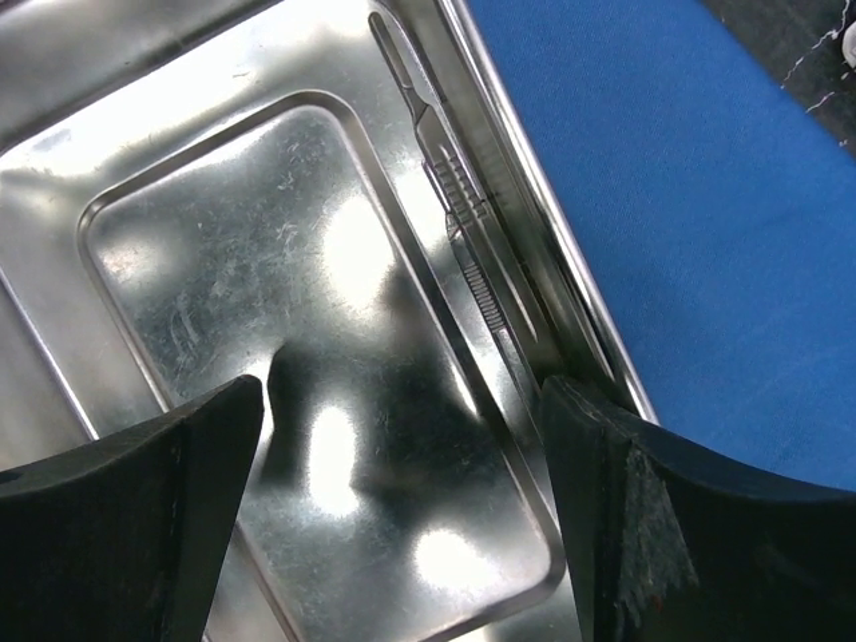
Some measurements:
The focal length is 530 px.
what depth is the blue cloth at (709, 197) at
Use centimetres. Just the number.

15.2

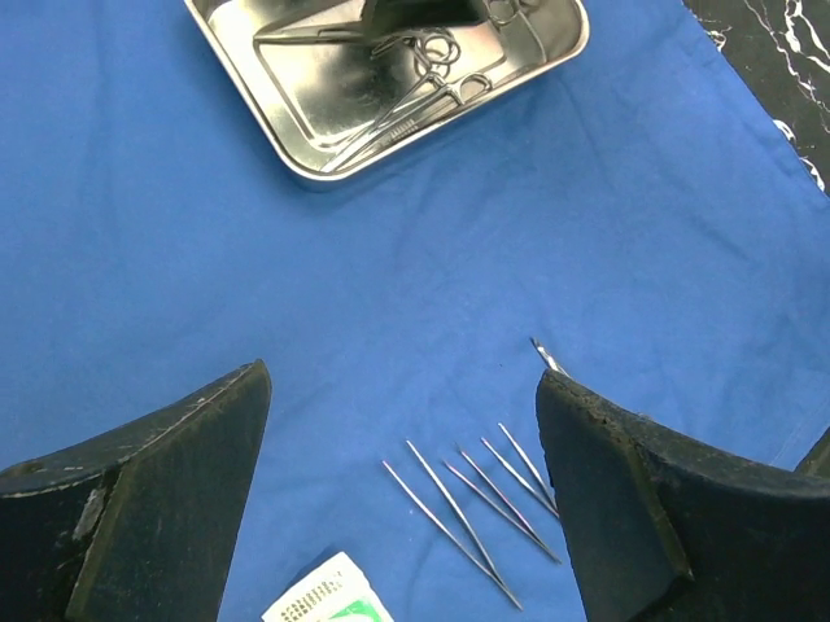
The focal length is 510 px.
what depth is the tray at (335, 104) at
Use centimetres. Just the number.

34.6

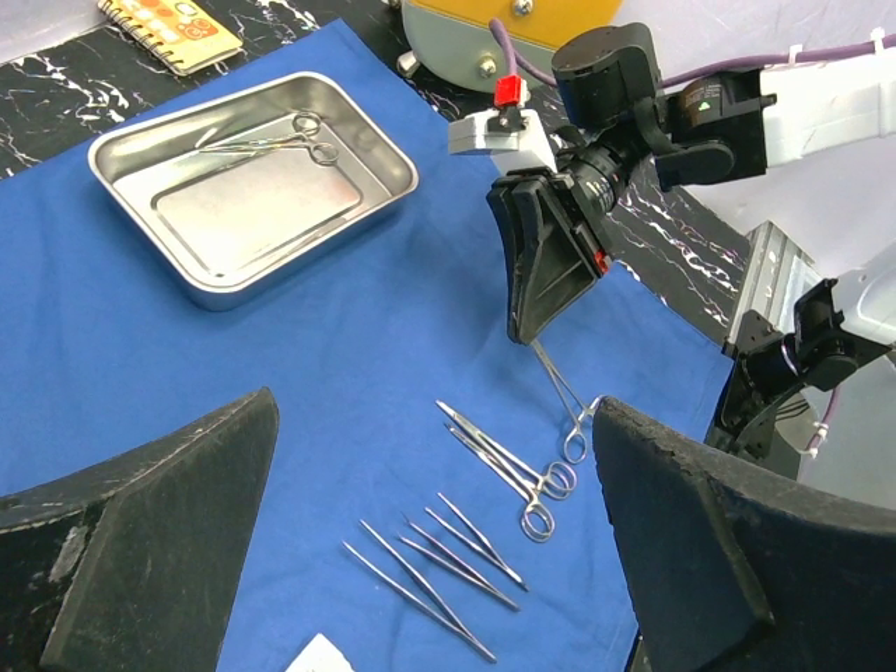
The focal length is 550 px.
what depth is the tray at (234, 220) at
Use centimetres. Just the number.

46.6

